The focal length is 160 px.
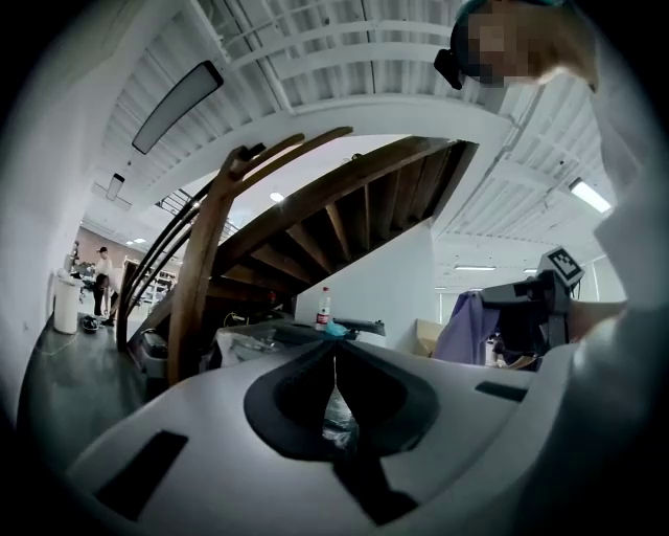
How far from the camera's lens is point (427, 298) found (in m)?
1.777

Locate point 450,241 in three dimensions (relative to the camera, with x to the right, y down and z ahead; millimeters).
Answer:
(2114, -425, 2439)

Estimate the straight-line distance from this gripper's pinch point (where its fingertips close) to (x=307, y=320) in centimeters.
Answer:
203.6

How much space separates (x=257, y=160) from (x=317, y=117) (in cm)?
51.6

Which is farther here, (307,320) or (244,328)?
(307,320)

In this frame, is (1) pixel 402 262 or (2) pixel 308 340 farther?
(1) pixel 402 262

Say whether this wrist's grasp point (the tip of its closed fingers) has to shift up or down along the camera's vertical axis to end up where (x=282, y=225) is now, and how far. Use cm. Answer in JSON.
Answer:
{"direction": "up", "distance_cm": 27.2}

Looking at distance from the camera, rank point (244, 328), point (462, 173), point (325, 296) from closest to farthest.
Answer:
1. point (244, 328)
2. point (325, 296)
3. point (462, 173)

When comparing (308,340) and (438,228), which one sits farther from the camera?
(438,228)

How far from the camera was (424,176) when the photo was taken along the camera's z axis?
1.209 meters

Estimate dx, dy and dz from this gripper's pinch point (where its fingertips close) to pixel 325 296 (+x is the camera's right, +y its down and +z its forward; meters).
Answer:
(-0.042, 0.113, 0.704)

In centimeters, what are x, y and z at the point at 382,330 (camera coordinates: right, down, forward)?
(46.6, 60.9, 137.6)

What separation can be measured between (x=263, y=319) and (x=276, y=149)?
1.386 metres

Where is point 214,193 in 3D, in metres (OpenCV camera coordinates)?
(-0.800, -0.491, 0.881)

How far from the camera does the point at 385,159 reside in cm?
82.8

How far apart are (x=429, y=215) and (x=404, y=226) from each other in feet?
1.420

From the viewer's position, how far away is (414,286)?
1830 mm

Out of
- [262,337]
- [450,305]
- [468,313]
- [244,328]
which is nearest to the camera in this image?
[468,313]

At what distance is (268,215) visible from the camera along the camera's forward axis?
884mm

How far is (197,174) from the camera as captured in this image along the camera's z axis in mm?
1267

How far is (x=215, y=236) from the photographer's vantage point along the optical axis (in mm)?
893

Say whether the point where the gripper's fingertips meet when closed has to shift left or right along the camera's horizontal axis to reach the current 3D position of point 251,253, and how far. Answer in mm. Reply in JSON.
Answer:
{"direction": "left", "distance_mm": 512}

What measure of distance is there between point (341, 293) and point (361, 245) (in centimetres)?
64.1

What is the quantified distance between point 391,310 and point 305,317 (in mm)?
1097

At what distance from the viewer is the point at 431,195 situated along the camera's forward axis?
4.669ft

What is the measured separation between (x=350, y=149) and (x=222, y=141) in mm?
1231

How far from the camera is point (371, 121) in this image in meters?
0.813
